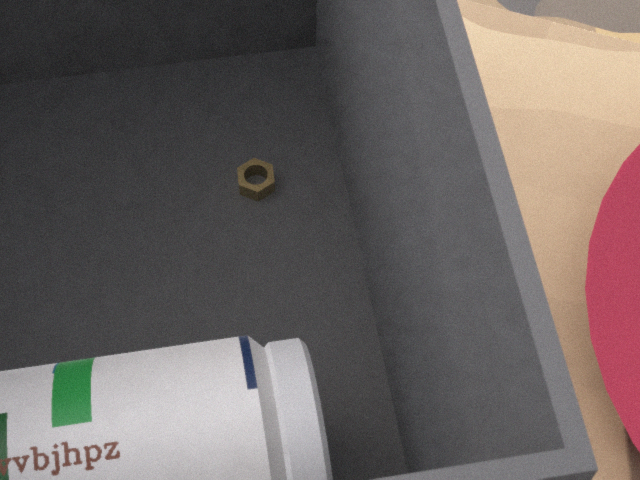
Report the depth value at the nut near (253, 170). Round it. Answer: 52 cm.
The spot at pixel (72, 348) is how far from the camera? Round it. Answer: 48 cm.
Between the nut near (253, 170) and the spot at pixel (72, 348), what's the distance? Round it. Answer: 11 cm.
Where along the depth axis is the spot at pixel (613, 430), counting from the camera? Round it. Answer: 47 cm.
